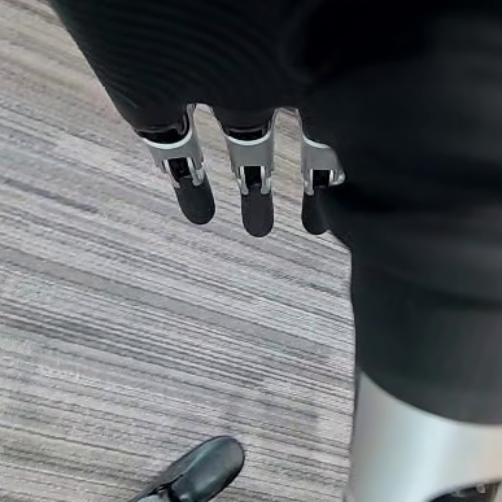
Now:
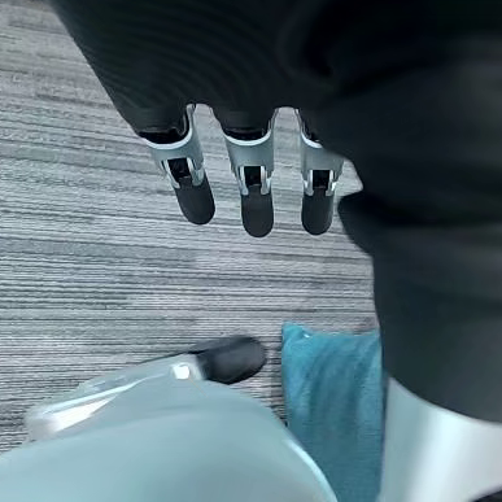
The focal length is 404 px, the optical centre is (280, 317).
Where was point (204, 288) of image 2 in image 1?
[334, 389]
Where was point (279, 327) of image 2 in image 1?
hidden
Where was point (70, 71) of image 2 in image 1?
hidden
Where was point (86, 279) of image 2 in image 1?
[237, 356]
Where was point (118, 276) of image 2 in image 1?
[264, 360]
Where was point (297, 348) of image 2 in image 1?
hidden
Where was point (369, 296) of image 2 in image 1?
hidden
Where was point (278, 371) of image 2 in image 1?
hidden
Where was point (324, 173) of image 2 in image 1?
on the gripper
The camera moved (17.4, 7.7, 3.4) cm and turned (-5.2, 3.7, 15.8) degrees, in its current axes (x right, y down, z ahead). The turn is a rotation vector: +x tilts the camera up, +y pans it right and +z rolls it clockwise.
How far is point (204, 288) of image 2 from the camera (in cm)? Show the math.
Same point in image 1: (334, 389)
Lens distortion: small
Corrected for the turn = (334, 389) rotated by (5.2, -3.7, -15.8) degrees = (320, 338)
Shift in x = 320 - 204 = 116 px
Pixels from centre = 320 - 280 = 40 px
Depth = (focal length × move right - pixels from centre × move ahead) / shift = (404 × 17.4 - 40 × 3.4) / 116 = (7029.6 - 136) / 116 = 6893.6 / 116 = 59.4 cm
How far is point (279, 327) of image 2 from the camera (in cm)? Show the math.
Same point in image 1: hidden, so can't triangulate
Estimated depth ≈ 61.5 cm
